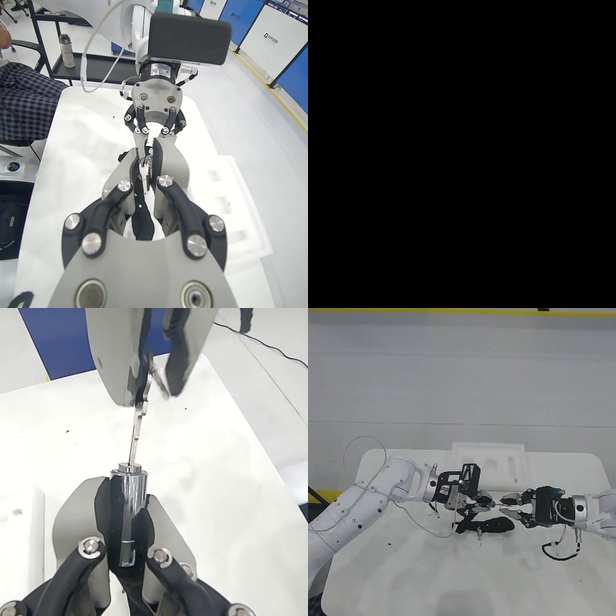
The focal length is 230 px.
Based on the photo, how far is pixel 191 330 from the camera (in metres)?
0.089

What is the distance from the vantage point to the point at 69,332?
22.79 inches

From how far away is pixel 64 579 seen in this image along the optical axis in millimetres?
66

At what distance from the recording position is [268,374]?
1539 millimetres

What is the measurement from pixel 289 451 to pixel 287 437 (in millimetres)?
91

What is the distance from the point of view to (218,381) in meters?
0.549

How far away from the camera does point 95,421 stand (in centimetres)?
49.3

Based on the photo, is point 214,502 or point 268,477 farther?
point 268,477

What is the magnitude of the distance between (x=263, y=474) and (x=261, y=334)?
1.769m

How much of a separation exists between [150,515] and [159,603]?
37 mm

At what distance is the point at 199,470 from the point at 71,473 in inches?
9.26

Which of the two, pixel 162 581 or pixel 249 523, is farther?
pixel 249 523

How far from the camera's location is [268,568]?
12.18 inches

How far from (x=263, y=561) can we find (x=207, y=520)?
0.095m

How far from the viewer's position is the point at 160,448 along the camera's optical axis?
1.453 ft

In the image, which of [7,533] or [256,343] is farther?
[256,343]

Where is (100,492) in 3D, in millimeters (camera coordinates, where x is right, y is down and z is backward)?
(-26, 15, -106)

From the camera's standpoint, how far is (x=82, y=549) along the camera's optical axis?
0.247 ft

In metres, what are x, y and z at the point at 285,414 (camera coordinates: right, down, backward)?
(0.713, -0.252, -1.339)

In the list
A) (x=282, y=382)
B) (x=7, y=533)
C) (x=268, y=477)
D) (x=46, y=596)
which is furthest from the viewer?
(x=282, y=382)

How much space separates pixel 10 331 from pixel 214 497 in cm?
248.6

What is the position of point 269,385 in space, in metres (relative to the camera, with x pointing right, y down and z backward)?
(0.688, -0.450, -1.482)

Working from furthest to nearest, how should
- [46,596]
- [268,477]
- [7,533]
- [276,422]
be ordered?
[276,422] > [268,477] > [7,533] > [46,596]
